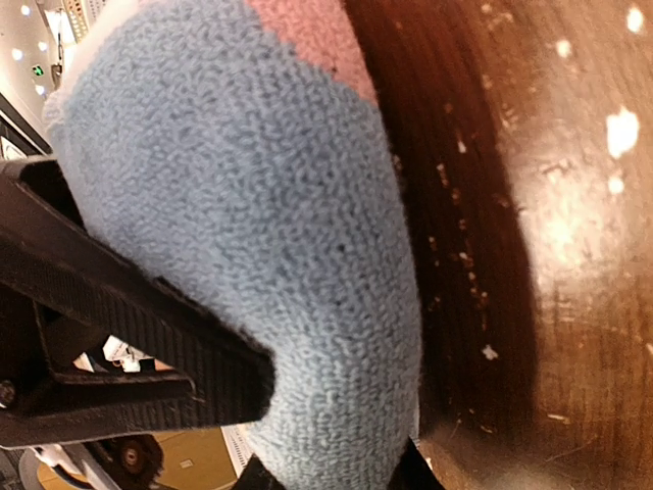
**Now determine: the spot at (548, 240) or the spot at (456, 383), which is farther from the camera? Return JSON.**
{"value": "spot at (456, 383)"}

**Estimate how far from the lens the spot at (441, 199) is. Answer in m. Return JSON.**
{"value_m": 0.057}

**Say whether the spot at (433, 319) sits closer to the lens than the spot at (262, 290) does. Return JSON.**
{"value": false}

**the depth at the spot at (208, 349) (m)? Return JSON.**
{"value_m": 0.052}

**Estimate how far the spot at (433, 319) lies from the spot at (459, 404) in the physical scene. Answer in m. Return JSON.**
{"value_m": 0.023}

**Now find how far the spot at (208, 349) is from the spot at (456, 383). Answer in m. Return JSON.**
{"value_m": 0.053}

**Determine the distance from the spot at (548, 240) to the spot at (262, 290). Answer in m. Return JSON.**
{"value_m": 0.040}

